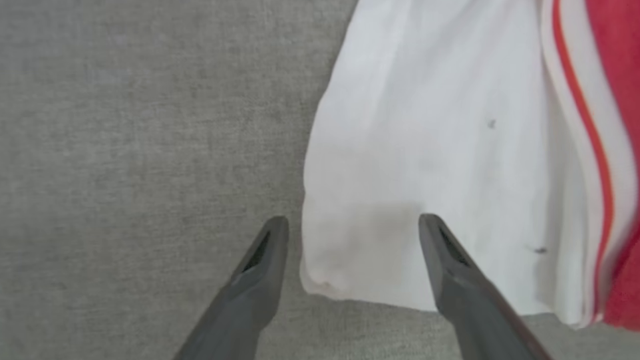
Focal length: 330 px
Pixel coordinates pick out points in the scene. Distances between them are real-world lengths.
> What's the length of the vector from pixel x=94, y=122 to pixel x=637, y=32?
7.9 inches.
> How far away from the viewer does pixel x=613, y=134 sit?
4.3 inches.
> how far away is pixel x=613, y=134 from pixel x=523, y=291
2.7 inches.
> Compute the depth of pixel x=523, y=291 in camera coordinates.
4.7 inches.
